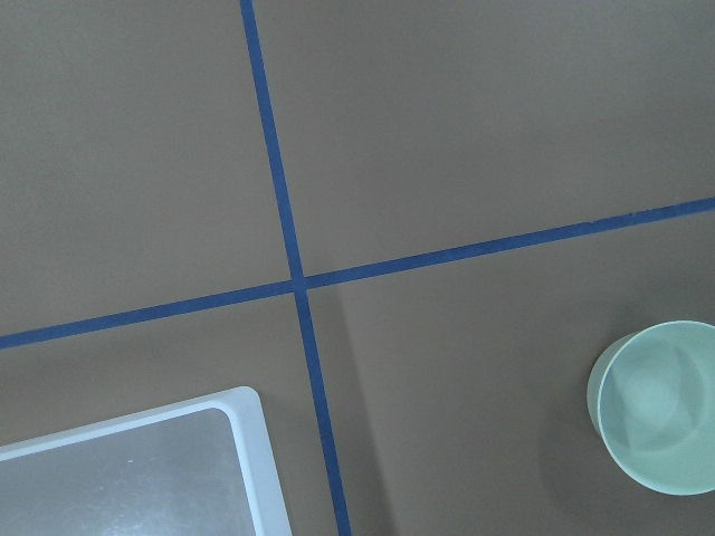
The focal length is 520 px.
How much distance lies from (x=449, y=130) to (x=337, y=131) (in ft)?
0.29

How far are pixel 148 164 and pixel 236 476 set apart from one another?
25.1cm

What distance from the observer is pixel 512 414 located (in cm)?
39.9

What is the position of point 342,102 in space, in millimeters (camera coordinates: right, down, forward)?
(-12, -132, 407)

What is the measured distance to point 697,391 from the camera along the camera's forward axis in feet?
1.30

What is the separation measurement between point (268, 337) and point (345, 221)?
0.355 feet

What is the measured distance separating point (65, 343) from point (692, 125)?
51.7 centimetres

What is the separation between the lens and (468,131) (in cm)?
40.6

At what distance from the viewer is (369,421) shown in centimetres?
39.9

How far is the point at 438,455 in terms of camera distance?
0.40 m

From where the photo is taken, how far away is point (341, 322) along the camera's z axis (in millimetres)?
402

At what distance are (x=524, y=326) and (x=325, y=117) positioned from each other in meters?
0.22

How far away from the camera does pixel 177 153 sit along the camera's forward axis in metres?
0.41

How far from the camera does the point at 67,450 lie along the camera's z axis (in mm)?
400

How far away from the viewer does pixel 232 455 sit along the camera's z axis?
1.307ft

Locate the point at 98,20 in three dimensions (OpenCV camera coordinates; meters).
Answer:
(-0.206, -0.199, 0.411)

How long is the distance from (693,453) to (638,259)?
0.15 meters

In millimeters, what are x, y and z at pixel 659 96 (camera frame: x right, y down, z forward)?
(236, -137, 405)
